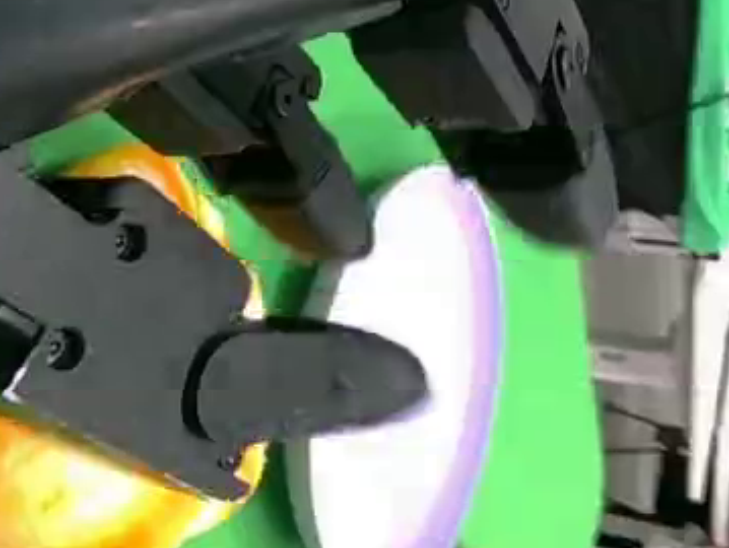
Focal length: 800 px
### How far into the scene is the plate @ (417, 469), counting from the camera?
41.6 centimeters

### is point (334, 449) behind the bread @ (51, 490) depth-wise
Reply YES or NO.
YES

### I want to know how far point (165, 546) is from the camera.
19.2 centimeters

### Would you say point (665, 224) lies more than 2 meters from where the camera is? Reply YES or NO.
NO

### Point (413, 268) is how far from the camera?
39.4 centimeters

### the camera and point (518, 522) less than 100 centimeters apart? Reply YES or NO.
YES

